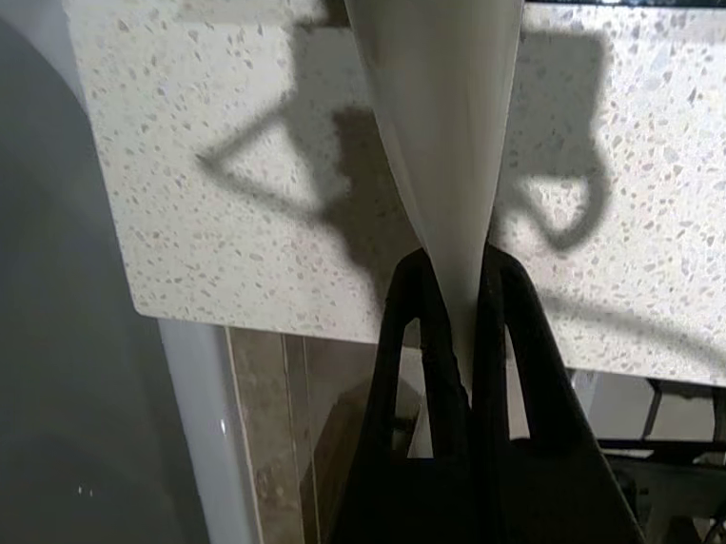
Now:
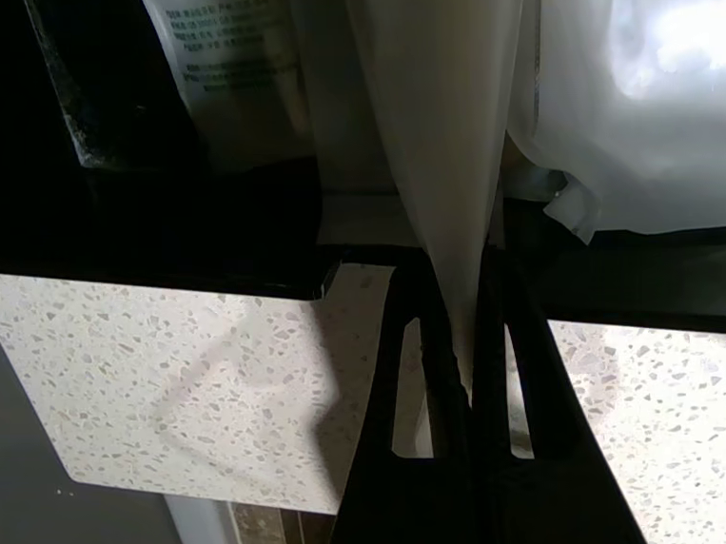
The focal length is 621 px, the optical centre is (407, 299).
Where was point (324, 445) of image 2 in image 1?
[356, 258]
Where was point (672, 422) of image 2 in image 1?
[645, 218]
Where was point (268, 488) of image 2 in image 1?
[304, 311]
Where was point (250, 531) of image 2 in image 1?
[269, 500]
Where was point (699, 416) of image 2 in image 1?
[667, 210]
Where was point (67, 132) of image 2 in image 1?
out of view
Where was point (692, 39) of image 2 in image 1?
out of view
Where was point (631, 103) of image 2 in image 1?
out of view
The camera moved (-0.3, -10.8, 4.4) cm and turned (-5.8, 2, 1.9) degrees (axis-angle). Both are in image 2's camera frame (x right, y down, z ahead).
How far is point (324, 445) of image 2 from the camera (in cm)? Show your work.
In image 1: (356, 258)
Lens distortion: small
Without the rotation = (356, 258) rotated by (5.8, -2, -1.9) degrees = (331, 196)
Disparity in y = 196 - 445 = -249 px
Pixels from centre = 196 - 299 = -103 px
Depth = (focal length × move down - pixels from centre × move ahead) / disparity = (621 × (-10.8) - (-103) × 4.4) / (-249) = (-6706.8 - (-453.2)) / (-249) = -6253.6 / (-249) = 25.1 cm
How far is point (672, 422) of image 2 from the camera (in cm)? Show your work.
In image 1: (645, 218)
Lens distortion: small
Without the rotation = (645, 218) rotated by (5.8, -2, -1.9) degrees = (621, 147)
Disparity in y = 147 - 422 = -275 px
Pixels from centre = 147 - 299 = -152 px
Depth = (focal length × move down - pixels from centre × move ahead) / disparity = (621 × (-10.8) - (-152) × 4.4) / (-275) = (-6706.8 - (-668.8)) / (-275) = -6038 / (-275) = 22.0 cm
